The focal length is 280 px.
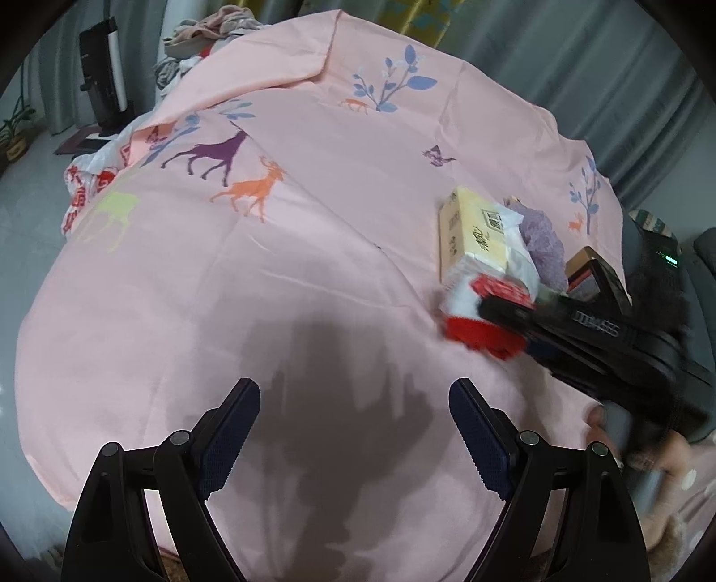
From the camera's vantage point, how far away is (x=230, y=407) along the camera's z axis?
8.6 cm

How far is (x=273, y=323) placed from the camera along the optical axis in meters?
0.172

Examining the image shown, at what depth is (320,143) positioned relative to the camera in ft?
1.011

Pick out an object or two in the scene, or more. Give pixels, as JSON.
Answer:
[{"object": "black appliance", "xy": [105, 75]}, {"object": "red-and-white bag", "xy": [88, 179]}]

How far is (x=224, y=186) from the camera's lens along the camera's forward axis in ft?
0.699

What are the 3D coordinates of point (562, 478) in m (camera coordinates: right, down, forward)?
(0.062, 0.051, 0.053)

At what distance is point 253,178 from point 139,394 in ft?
0.652

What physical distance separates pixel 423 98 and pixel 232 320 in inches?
22.13

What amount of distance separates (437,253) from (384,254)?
0.076 meters

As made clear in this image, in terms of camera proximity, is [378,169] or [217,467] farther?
[378,169]

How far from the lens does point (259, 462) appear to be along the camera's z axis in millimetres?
127

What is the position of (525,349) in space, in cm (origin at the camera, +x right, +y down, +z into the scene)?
(13.0, 3.3, 18.0)

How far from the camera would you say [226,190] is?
21.3cm

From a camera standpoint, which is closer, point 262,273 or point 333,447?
point 333,447

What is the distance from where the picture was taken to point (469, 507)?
14.7cm

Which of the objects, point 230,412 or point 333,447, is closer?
point 230,412

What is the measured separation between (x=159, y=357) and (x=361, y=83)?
0.588 m

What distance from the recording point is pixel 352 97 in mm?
431
